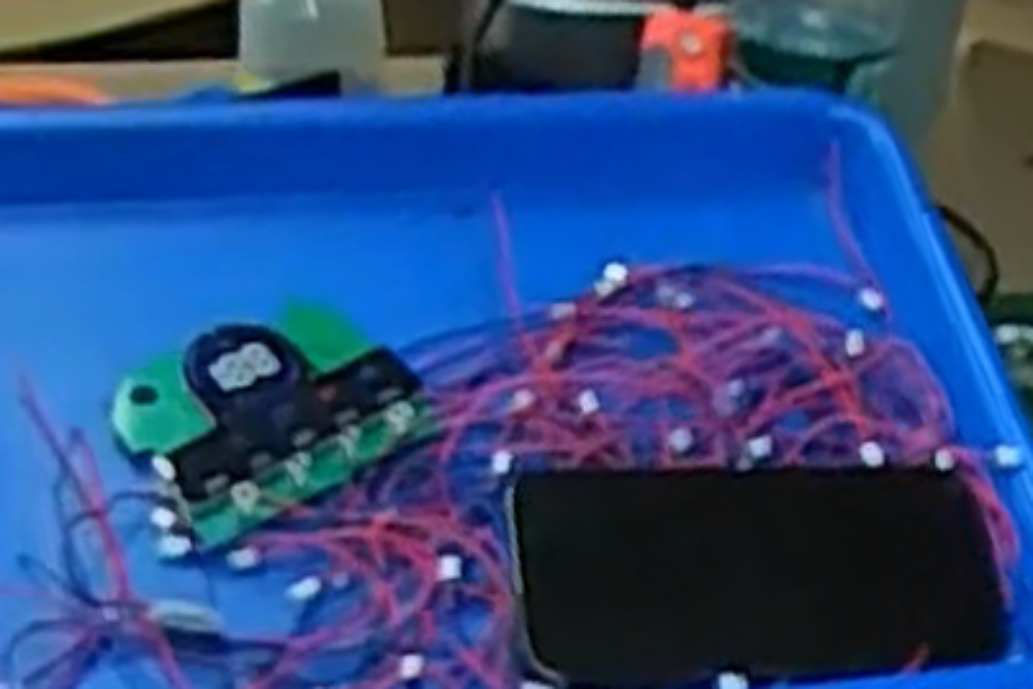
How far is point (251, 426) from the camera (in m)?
0.60
